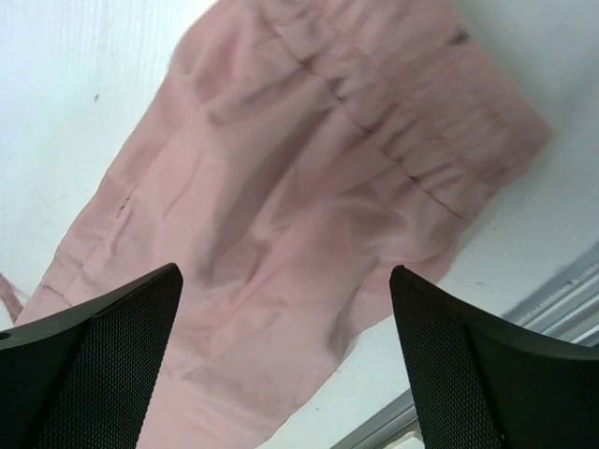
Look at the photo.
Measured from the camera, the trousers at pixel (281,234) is 0.244 metres away.
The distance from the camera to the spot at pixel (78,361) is 0.081 metres.
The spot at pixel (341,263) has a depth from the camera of 0.230 metres.
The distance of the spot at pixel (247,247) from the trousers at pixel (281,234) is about 0.031 metres.
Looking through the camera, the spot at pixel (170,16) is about 0.195 metres away.
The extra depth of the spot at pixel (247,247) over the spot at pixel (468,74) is 0.092 metres.
